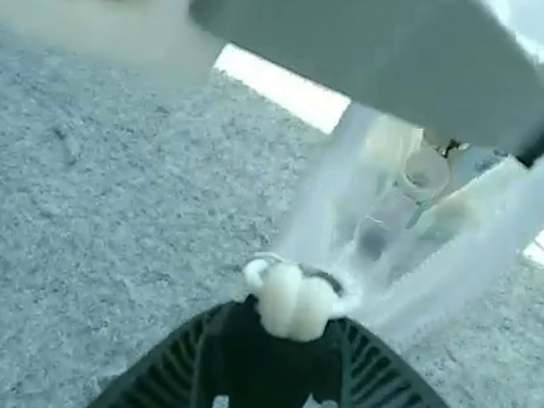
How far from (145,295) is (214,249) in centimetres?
4.2

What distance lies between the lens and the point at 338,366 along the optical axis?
0.101m

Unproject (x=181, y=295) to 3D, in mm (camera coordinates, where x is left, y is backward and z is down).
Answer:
(44, -285, 45)

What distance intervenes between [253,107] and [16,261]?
173mm

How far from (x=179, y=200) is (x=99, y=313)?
0.259 ft

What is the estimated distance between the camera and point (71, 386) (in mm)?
253

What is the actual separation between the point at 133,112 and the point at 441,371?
0.794 feet

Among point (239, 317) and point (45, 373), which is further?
point (45, 373)

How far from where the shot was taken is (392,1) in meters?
0.069

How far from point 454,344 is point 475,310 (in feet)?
0.079

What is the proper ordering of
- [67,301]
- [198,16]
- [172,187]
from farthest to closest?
[172,187], [67,301], [198,16]

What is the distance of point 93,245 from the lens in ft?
0.997

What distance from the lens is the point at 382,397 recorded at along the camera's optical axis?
0.295 ft

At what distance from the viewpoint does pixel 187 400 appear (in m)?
0.092

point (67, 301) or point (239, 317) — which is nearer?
point (239, 317)

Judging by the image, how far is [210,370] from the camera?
4.08 inches

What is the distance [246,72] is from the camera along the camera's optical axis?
0.411 m

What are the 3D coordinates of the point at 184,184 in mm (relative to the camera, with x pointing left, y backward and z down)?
(50, -335, -11)

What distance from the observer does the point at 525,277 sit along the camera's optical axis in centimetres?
30.4

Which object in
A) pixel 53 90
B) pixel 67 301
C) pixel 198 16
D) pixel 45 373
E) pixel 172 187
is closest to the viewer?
pixel 198 16

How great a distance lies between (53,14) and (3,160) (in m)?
0.302

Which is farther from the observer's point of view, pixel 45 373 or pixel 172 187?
pixel 172 187

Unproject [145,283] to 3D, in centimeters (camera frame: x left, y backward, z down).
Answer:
(6.2, -28.9, 3.9)
